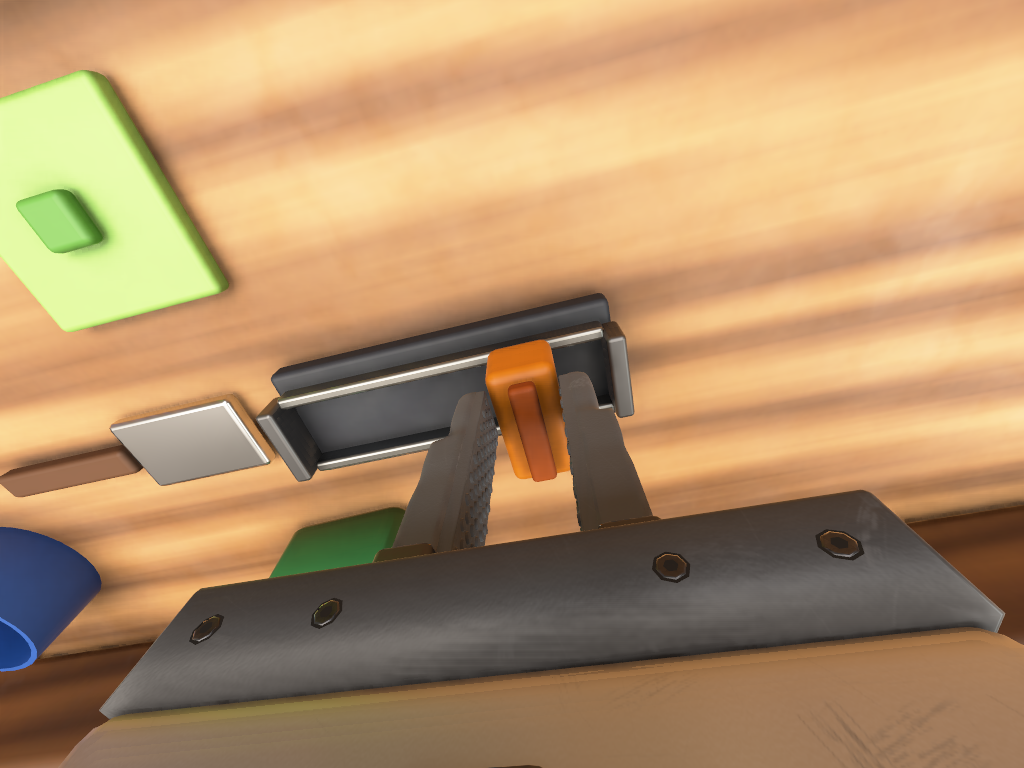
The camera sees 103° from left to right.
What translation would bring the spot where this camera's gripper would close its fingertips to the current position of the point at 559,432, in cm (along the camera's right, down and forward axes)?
(1.3, 1.1, 0.5)

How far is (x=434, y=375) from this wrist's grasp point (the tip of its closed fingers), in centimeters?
4.9

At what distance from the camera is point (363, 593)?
2.48 inches

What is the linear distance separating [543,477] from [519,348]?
0.169 ft

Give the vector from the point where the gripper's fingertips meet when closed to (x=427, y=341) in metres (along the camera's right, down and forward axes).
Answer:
(-0.043, -0.027, 0.030)

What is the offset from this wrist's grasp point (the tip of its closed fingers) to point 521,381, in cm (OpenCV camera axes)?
(-0.2, -0.9, -0.7)

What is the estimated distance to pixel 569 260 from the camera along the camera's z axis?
0.583ft

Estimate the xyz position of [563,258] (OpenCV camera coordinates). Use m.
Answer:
(0.022, -0.054, 0.177)

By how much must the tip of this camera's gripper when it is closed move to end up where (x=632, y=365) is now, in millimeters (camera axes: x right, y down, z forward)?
(54, -17, 51)

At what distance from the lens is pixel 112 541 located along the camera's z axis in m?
0.27

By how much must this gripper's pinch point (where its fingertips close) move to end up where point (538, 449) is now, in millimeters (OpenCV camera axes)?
(4, 16, 1)

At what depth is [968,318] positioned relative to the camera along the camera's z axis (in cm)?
19.2

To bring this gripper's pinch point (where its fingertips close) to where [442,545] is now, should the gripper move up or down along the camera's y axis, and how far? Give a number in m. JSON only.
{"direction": "down", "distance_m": 0.026}

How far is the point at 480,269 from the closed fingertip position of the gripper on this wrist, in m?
0.07

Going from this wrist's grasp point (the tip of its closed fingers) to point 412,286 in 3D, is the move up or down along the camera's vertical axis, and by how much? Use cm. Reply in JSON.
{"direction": "up", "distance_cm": 5.2}

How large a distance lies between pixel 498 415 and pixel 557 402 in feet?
0.07

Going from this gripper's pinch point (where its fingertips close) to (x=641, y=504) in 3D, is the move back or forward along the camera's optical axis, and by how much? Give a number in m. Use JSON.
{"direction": "back", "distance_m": 0.070}

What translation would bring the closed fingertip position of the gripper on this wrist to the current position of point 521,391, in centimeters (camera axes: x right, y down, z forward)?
(-0.2, -0.6, -1.1)

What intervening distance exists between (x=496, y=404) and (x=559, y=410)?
0.078 ft

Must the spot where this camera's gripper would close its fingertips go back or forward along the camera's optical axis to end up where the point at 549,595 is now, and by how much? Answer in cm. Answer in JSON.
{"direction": "back", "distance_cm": 9.7}
